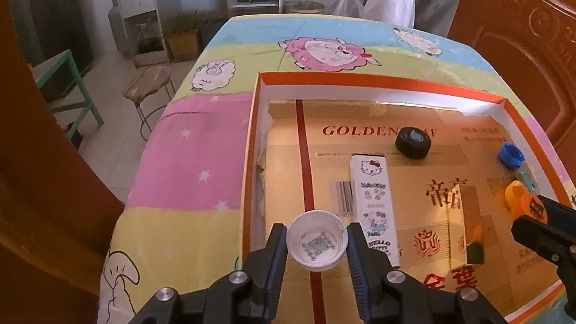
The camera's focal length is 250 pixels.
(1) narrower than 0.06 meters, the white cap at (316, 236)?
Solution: yes
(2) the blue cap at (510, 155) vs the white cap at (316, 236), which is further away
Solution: The blue cap is the farther one.
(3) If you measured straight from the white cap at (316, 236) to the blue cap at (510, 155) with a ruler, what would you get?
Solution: They're about 21.1 centimeters apart.
